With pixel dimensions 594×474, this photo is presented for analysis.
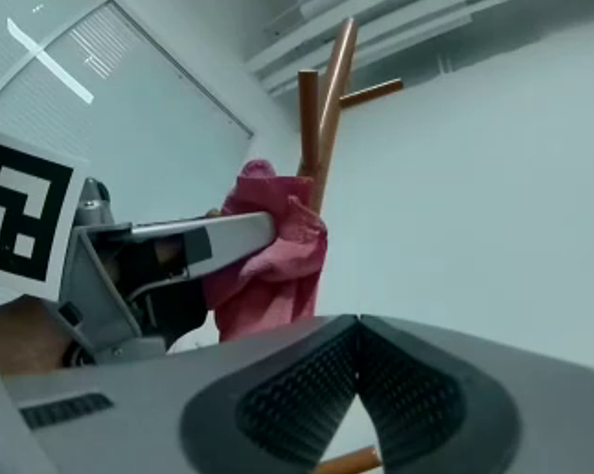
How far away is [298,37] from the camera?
1.147 m

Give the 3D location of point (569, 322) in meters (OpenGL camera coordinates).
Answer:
(0.645, -0.250, -0.488)

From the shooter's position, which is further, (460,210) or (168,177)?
(168,177)

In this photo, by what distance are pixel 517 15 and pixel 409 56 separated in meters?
0.634

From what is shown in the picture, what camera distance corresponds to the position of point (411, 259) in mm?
864

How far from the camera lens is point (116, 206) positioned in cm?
97.5

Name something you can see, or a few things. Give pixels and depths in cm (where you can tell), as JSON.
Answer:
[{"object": "pole", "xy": [311, 116]}, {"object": "cloth", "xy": [269, 250], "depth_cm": 20.0}]

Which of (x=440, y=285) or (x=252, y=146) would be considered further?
(x=252, y=146)

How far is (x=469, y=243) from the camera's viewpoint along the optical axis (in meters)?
0.743

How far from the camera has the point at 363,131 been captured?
125.5 cm

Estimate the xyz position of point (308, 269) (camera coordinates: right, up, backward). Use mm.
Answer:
(8, -23, -203)

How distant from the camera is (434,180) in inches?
35.25

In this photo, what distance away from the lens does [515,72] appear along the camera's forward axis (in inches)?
30.31

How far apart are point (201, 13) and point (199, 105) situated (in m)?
0.543

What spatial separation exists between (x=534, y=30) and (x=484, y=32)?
258 mm

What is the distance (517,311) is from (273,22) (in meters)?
1.923

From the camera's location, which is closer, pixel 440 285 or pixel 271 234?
pixel 271 234

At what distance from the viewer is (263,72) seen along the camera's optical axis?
1.421 metres
